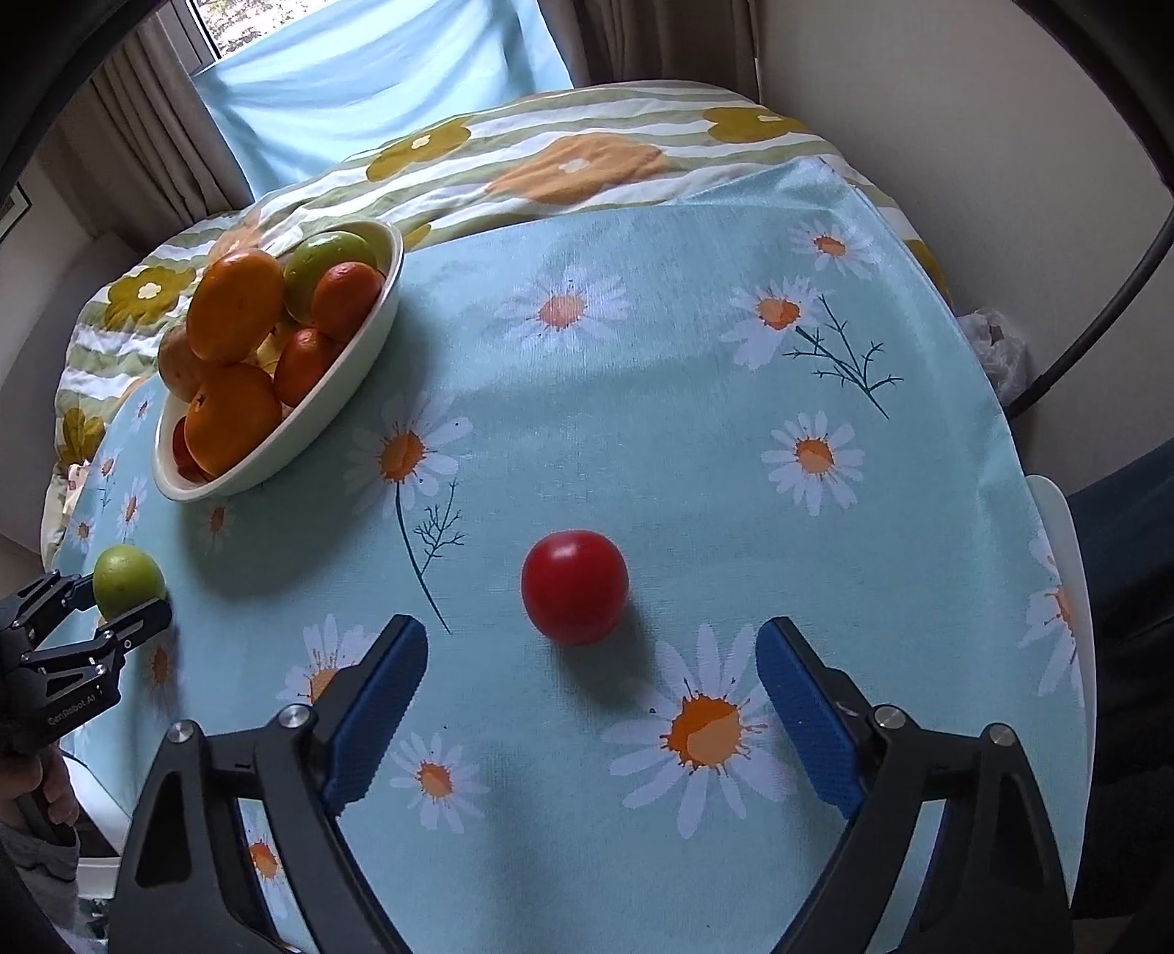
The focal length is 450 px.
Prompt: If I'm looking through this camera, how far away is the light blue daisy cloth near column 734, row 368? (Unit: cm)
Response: Around 16.7 cm.

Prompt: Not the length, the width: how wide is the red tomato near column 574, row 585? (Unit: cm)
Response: My estimate is 3.0 cm.

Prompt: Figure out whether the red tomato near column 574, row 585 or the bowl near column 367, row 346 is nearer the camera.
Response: Pretty sure it's the red tomato.

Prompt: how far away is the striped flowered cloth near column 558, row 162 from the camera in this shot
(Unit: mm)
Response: Its depth is about 581 mm.

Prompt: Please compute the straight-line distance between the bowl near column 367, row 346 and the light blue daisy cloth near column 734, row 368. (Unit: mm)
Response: Just about 155 mm.

